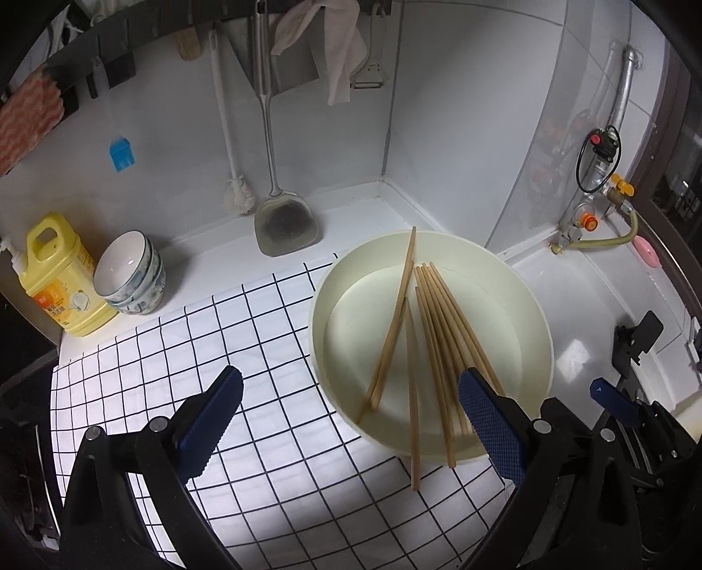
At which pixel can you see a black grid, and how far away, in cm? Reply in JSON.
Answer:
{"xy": [228, 333], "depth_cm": 33.6}

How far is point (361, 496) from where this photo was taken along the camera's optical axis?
230mm

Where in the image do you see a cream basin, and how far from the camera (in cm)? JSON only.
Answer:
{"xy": [544, 333], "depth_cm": 27.0}

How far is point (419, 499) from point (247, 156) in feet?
1.673

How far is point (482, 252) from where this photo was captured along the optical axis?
0.343 meters

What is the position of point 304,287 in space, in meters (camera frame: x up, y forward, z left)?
(0.008, 0.376, 0.065)

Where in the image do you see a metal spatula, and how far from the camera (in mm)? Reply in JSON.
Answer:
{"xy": [285, 219], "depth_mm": 381}

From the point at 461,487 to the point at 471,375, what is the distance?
24.1 centimetres

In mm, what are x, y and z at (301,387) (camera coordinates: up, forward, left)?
(-112, 302, 58)

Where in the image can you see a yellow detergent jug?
[57,280]

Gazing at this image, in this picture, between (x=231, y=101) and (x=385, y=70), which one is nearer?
(x=231, y=101)

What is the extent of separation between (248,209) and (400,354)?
1.063ft

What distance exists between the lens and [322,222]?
480 mm

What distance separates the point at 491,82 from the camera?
0.215 m

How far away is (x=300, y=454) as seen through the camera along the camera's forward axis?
25.6 centimetres

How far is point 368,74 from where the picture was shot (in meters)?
0.283

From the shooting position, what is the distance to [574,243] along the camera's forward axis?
1.345 feet

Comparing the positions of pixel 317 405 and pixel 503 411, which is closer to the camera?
pixel 503 411

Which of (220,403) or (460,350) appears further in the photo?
(460,350)

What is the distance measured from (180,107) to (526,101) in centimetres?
42.4

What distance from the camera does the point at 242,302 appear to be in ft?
1.161
